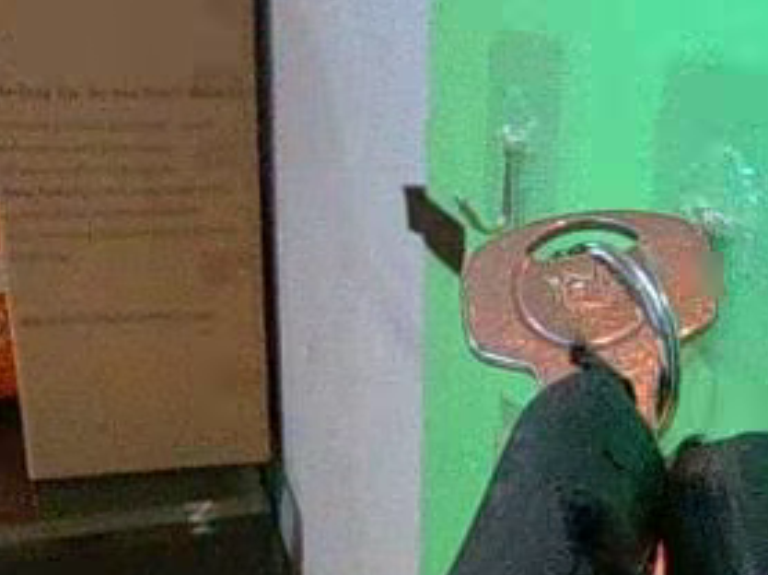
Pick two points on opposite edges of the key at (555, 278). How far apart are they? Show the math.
Physical span ≈ 2.6 cm
Edges: (478, 249), (697, 334)
Span in the image = sqrt((697 - 478)^2 + (334 - 249)^2) = 235 px
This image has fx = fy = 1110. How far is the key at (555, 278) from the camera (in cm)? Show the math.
Depth = focal length * physical span / span in the image = 1110 * 2.6 / 235 = 12.3 cm
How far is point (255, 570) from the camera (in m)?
0.75
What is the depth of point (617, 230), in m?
0.12
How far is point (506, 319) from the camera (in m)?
0.12
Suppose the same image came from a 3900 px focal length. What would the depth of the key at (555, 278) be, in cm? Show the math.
Depth = focal length * physical span / span in the image = 3900 * 2.6 / 235 = 43.1 cm
